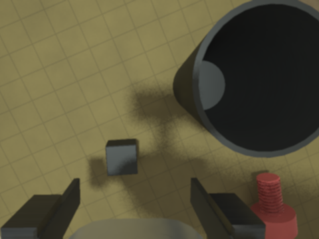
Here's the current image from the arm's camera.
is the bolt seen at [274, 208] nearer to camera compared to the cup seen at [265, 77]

no

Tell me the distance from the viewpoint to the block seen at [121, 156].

19.4 cm

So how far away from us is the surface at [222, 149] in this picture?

23.2 cm

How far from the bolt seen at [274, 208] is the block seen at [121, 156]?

14.7 cm

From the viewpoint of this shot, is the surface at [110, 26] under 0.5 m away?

yes

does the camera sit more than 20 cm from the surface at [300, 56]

no

